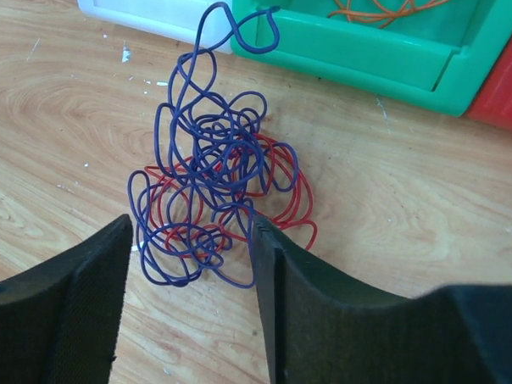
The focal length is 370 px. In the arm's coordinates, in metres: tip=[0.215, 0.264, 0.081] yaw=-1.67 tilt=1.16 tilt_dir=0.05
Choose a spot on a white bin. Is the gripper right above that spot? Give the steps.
White bin: at (148, 7)
Spot straight below the gripper: (236, 241)
Gap right in the picture ~ -0.041 m
Gap up in the picture ~ 0.140 m
Picture right, in the arm's axes = (cos(yaw), sin(yaw)) = (cos(-1.67), sin(-1.67)) = (-0.099, -0.995)
Picture up, in the arm's axes = (-sin(yaw), cos(yaw)) = (0.995, -0.099)
Move = gap right * picture right + gap up * picture up = -0.041 * (-0.099, -0.995) + 0.140 * (0.995, -0.099) = (0.143, 0.027) m
New position = tip + move = (0.215, 0.264) + (0.143, 0.027) = (0.358, 0.291) m
Length of the move = sqrt(0.143**2 + 0.027**2) = 0.146 m
Lined up (within 0.02 m)? 0.146 >= 0.02, so no
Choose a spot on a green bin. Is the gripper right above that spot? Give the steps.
Green bin: at (360, 53)
Spot straight below the gripper: (236, 241)
Gap right in the picture ~ 0.073 m
Gap up in the picture ~ 0.083 m
Picture right, in the arm's axes = (cos(yaw), sin(yaw)) = (cos(-1.67), sin(-1.67)) = (-0.099, -0.995)
Picture up, in the arm's axes = (-sin(yaw), cos(yaw)) = (0.995, -0.099)
Move = gap right * picture right + gap up * picture up = 0.073 * (-0.099, -0.995) + 0.083 * (0.995, -0.099) = (0.075, -0.081) m
New position = tip + move = (0.215, 0.264) + (0.075, -0.081) = (0.290, 0.183) m
Length of the move = sqrt(0.075**2 + (-0.081)**2) = 0.110 m
Lined up (within 0.02 m)? 0.110 >= 0.02, so no
